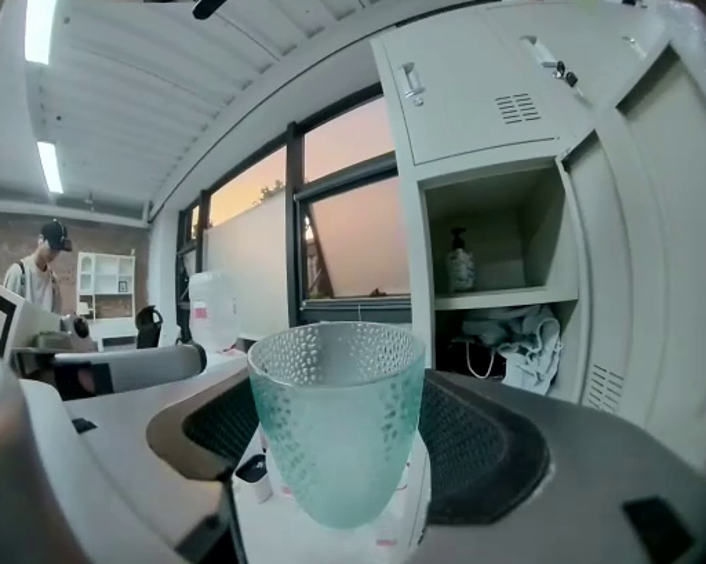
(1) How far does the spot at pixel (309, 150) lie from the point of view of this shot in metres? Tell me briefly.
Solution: 1.47 meters from the camera.
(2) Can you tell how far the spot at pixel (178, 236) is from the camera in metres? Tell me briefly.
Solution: I'd estimate 2.59 meters.
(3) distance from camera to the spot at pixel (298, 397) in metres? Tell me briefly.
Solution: 0.06 meters from the camera.
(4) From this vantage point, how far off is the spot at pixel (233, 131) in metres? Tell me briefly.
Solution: Its depth is about 1.42 meters.
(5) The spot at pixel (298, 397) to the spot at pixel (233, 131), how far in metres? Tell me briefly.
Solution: Just about 2.20 meters.
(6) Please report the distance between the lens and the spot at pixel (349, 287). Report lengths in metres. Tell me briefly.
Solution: The spot at pixel (349, 287) sits about 1.38 meters away.
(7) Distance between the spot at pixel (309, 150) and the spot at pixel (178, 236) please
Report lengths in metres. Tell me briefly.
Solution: Somewhere around 2.67 meters.
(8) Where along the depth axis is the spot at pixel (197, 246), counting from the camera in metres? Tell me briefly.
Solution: I'd say 2.18 meters.
